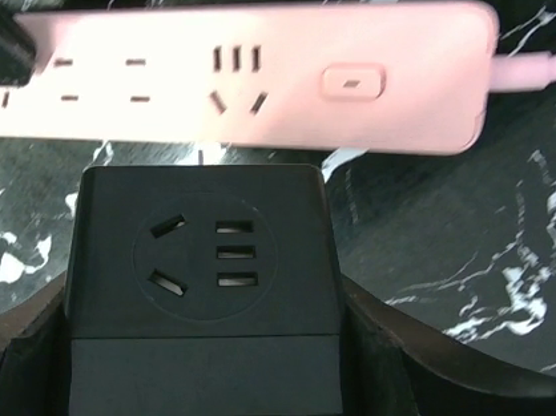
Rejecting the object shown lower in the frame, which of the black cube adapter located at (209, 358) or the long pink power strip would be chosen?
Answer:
the long pink power strip
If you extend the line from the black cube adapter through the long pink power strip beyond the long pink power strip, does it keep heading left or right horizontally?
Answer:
right
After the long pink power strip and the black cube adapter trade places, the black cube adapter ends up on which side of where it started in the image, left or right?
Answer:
right
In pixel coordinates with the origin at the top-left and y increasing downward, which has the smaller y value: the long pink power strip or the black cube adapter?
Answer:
the long pink power strip
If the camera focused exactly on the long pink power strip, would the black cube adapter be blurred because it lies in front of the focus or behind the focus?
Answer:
in front of the focus
